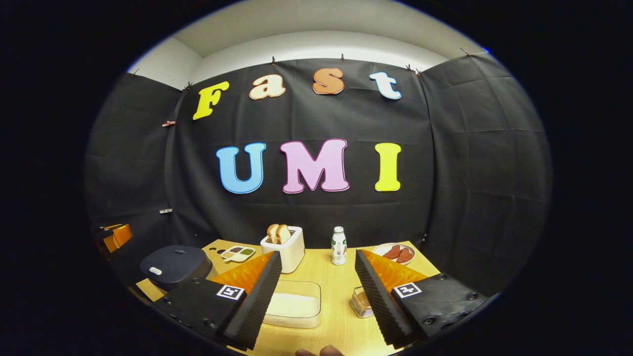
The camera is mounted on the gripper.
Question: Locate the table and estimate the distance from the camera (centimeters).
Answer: column 327, row 269, 56.7 centimetres

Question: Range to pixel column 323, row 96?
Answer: 83.2 centimetres

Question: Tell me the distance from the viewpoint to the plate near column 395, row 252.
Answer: 59.9 centimetres

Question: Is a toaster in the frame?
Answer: yep

